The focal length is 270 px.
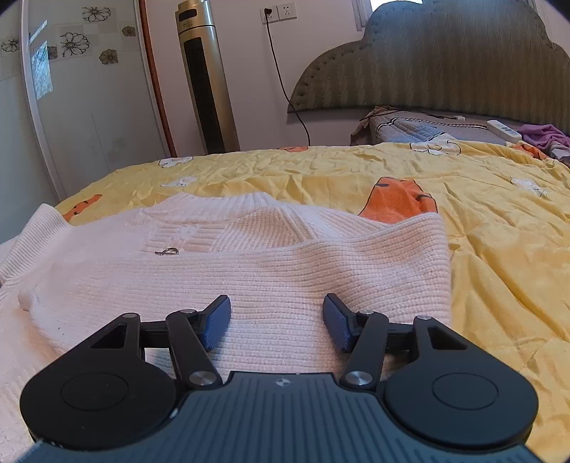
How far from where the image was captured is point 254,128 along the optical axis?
1.216 meters

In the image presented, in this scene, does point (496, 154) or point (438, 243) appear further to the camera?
point (496, 154)

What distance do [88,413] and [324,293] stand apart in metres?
0.137

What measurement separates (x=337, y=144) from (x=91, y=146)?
1.103 meters

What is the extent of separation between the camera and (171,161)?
0.578 meters

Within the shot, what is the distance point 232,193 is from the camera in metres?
0.330

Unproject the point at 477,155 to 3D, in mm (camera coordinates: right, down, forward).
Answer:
(353, -152, 367)

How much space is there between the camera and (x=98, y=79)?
799 millimetres

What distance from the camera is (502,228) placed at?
18.2 cm

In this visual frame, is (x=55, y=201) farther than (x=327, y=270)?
Yes

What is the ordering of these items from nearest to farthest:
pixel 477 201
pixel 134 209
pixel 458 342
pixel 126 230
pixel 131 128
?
pixel 458 342
pixel 477 201
pixel 126 230
pixel 134 209
pixel 131 128

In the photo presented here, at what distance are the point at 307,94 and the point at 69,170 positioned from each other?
1051mm

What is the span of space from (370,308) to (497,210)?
8.29 inches

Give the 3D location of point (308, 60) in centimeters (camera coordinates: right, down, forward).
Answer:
(11.8, -79.8, 98.7)

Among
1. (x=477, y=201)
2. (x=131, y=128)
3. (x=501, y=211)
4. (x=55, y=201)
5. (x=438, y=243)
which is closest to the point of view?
(x=438, y=243)

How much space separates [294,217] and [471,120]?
1038 millimetres

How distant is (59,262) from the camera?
0.237 meters

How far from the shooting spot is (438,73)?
2.762 feet

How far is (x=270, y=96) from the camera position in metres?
1.117

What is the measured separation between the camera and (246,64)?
104.7 centimetres

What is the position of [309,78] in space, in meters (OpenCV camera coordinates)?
(0.120, -0.710, 1.016)

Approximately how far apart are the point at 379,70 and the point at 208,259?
3.720 ft

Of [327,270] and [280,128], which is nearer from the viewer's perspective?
[327,270]
